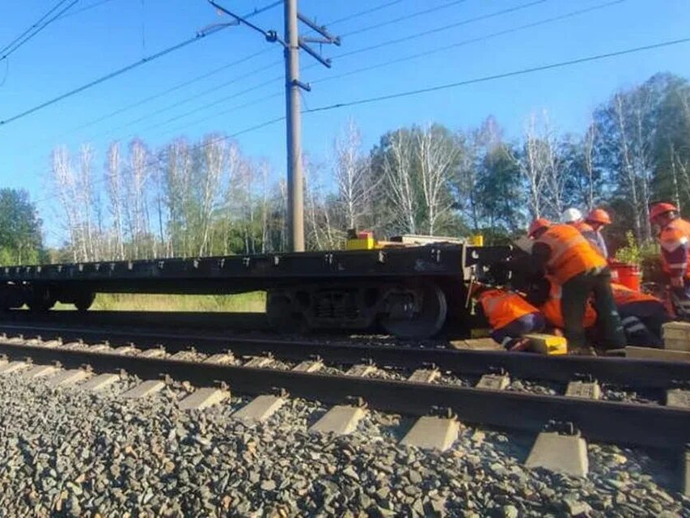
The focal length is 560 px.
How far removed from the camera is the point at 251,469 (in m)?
3.22

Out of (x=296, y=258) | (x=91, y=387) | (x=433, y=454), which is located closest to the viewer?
(x=433, y=454)

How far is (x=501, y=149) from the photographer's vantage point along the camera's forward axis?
50.1 m

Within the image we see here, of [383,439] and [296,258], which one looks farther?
[296,258]

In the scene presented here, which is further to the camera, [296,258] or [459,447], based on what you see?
[296,258]

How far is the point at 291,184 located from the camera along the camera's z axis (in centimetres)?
1293

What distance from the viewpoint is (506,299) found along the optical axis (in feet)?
20.7

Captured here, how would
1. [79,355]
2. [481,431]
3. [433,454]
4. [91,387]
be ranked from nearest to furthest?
[433,454] < [481,431] < [91,387] < [79,355]

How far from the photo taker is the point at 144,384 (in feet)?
18.4

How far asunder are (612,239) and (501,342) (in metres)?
27.2

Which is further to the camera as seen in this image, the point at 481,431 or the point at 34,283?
the point at 34,283

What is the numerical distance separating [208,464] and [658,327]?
17.7 feet

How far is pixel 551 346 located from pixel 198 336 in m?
4.79

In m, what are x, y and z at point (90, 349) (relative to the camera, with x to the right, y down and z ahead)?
(-3.56, 1.26, 7.78)

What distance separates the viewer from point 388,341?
731cm

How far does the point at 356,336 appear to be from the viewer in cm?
794

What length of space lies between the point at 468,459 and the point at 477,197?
50.3m

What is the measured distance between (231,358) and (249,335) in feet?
5.71

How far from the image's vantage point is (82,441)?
12.7 ft

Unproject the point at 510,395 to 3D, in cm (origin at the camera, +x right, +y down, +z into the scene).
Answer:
(118, 97, 398)

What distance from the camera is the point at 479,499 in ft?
9.00

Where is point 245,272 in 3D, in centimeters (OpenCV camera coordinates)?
(-150, 20, 841)

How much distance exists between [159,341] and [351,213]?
35.7 m
